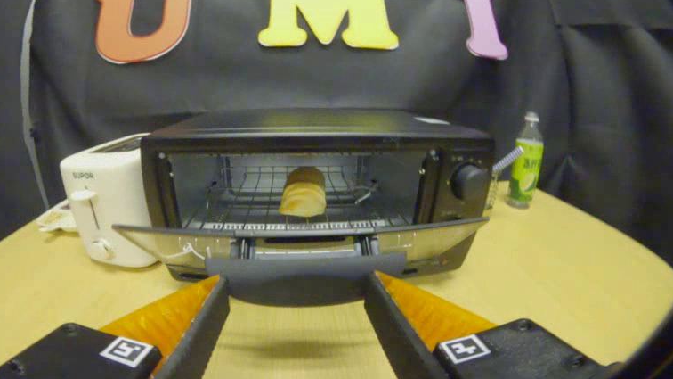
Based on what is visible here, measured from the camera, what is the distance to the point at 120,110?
514 millimetres

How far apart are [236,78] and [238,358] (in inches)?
23.27

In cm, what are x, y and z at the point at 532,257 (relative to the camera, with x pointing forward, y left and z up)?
(31.3, -26.3, -10.6)

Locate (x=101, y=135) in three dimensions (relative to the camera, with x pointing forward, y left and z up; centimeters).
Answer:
(51.8, 55.6, 13.8)

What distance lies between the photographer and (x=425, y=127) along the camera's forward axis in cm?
25.6

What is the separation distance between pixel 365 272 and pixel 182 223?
16.7cm

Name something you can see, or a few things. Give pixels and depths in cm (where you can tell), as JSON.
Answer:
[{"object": "oven", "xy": [316, 194]}, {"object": "door handle", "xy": [304, 276], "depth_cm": 14.5}]

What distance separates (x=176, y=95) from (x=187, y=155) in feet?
1.523

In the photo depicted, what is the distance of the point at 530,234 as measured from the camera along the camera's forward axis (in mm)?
379

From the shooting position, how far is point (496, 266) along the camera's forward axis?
0.302m

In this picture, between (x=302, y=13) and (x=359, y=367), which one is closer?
(x=359, y=367)

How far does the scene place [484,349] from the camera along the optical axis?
2.72 inches

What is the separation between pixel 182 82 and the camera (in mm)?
537

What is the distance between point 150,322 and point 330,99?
1.972ft

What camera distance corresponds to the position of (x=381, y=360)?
7.22 inches

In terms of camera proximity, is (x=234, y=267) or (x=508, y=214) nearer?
(x=234, y=267)

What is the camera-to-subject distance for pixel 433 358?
7.5 centimetres

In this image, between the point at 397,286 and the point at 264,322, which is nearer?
the point at 397,286
